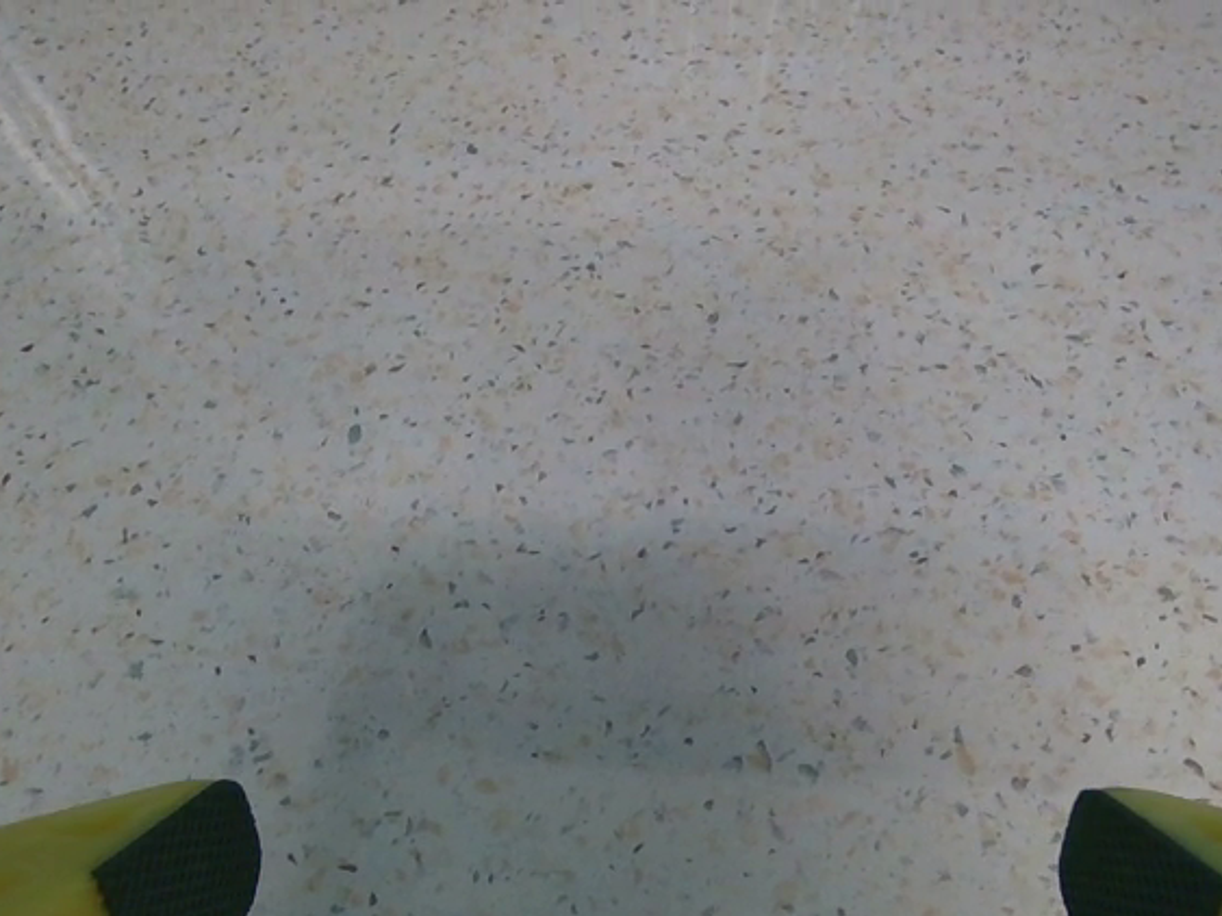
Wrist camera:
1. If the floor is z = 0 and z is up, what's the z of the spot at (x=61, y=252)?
0.0 cm
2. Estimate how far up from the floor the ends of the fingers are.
7.3 cm
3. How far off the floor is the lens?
17.1 cm
